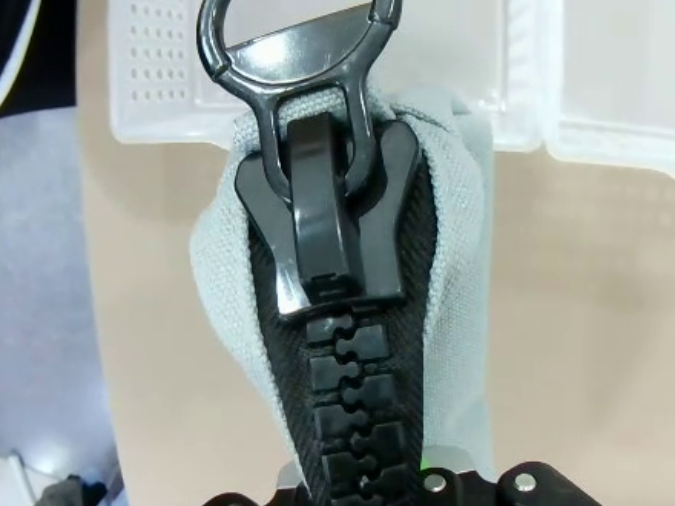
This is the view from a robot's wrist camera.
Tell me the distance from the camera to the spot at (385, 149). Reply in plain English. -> The camera's distance to the spot at (385, 149) comes out to 10.3 cm.
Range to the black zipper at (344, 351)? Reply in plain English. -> The picture puts the black zipper at (344, 351) at a depth of 9.1 cm.
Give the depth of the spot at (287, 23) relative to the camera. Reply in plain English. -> Relative to the camera, the spot at (287, 23) sits at a depth of 31.0 cm.
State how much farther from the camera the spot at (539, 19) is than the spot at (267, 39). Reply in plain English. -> Seen from the camera, the spot at (539, 19) lies further off than the spot at (267, 39) by about 11.7 cm.
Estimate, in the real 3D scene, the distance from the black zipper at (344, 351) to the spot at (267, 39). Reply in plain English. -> The estimated distance from the spot at (267, 39) to the black zipper at (344, 351) is 6.0 cm.
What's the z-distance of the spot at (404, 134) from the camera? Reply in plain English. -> The camera's distance to the spot at (404, 134) comes out to 10.4 cm.
